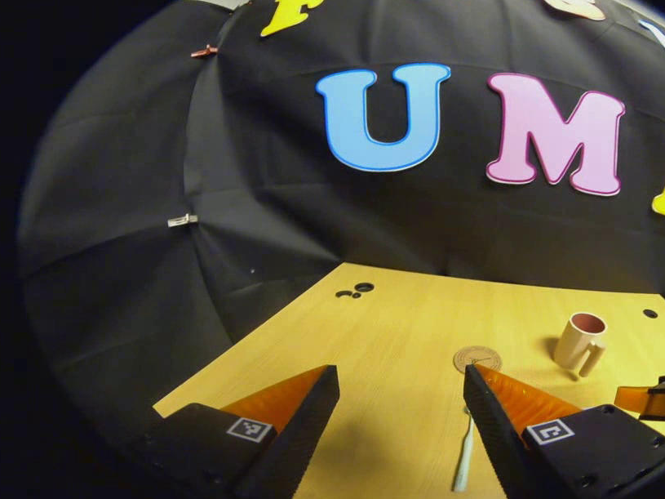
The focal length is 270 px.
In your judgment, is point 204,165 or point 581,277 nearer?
point 581,277

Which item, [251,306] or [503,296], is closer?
[503,296]

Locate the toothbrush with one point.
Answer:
(464, 460)

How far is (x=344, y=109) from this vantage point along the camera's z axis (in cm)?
56.6

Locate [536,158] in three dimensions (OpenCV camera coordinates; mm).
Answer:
(440, -246, 422)

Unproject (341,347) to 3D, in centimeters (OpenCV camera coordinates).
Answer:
(0.8, 20.8, 46.3)

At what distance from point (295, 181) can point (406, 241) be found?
0.368 meters

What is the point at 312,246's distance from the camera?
81.3cm

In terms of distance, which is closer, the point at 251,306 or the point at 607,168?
the point at 607,168

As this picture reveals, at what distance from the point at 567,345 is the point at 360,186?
2.056 feet

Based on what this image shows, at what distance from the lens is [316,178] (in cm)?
70.2

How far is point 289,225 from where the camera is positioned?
2.603ft

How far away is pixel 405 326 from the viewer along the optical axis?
1.650 feet

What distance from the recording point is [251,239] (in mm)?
780

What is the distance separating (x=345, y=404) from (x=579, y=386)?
39.1 centimetres

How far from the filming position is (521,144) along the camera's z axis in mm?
425

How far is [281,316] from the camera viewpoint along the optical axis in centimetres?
57.8

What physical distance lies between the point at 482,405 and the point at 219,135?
867 millimetres
